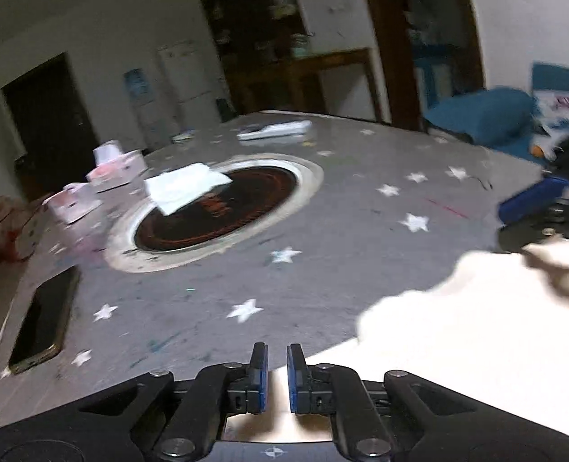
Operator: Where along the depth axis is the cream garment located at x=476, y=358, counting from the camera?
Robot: About 0.147 meters.
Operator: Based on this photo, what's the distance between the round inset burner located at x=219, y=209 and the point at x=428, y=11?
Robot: About 3.927 meters apart.
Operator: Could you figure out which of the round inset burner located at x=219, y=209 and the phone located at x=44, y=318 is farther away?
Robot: The round inset burner, by depth.
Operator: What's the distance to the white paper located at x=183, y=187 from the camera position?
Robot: That's 0.537 meters.
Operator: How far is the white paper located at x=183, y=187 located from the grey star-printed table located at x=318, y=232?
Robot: Roughly 0.305 meters in a straight line.
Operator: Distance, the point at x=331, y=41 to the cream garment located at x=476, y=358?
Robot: I'd say 2.943 meters.
